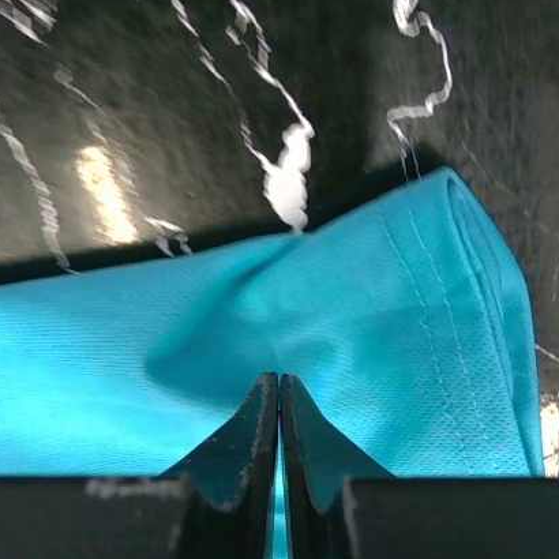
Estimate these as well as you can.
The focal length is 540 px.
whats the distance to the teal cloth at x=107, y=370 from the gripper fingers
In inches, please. roughly 2.0 inches
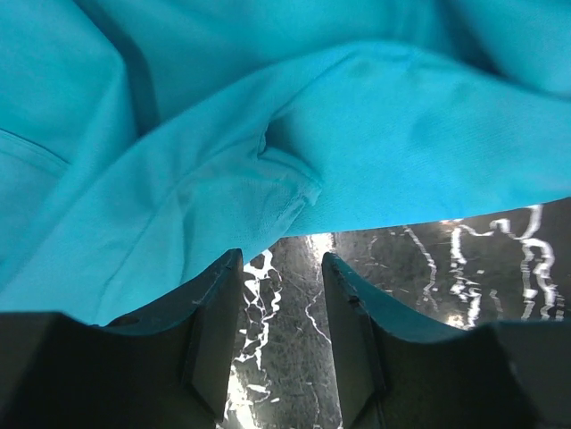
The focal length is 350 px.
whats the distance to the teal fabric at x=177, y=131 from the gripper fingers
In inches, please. roughly 2.9 inches
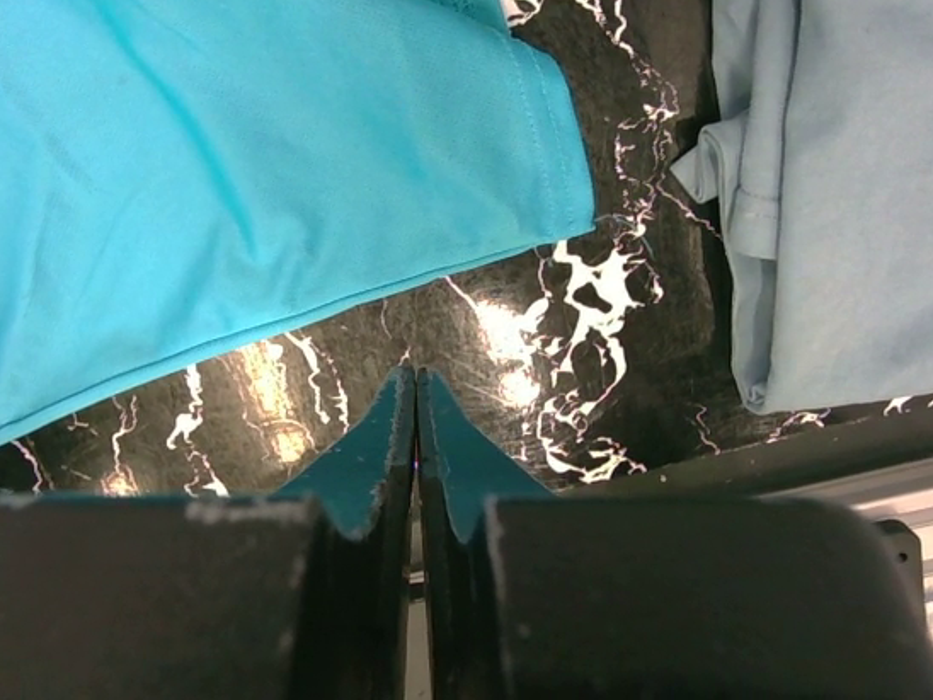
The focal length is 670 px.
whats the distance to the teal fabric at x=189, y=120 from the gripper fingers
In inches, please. roughly 6.3 inches
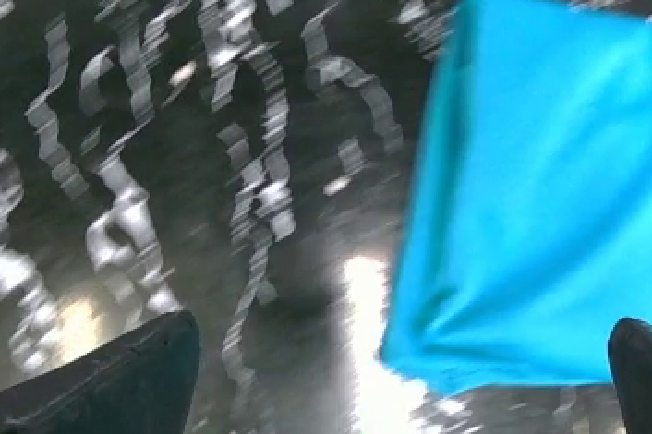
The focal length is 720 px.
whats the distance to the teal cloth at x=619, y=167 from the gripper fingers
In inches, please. roughly 9.1 inches
